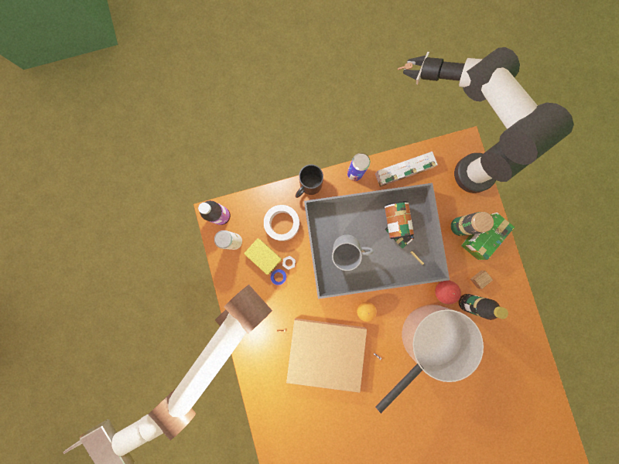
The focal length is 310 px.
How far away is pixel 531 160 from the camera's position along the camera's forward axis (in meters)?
0.717

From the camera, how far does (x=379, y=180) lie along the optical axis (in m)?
1.006

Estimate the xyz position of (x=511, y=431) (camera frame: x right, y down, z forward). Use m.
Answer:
(0.633, 0.626, 0.965)

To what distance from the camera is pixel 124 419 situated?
68.17 inches

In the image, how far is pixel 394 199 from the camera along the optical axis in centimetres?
102.0

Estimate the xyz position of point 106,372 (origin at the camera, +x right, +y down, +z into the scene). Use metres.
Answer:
(-1.154, 0.798, 1.752)

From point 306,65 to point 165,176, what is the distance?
1.085 metres

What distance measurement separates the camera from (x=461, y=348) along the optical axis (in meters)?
0.972

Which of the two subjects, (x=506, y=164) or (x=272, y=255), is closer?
(x=506, y=164)

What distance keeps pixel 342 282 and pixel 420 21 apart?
5.982 ft

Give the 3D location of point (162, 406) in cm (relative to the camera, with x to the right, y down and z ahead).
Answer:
(-35.5, 42.1, 74.4)

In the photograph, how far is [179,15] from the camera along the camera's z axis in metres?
1.916

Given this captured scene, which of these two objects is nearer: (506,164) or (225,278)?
(506,164)

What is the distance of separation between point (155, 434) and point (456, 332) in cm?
89.2

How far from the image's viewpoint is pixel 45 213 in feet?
5.980

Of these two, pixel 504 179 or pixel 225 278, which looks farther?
pixel 225 278

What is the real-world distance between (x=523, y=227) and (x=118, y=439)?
208.6 centimetres

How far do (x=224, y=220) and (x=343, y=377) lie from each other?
2.010ft

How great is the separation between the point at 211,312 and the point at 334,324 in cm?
104.1

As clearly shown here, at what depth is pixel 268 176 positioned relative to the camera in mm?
1836

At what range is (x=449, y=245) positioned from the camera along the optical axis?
101.0 cm
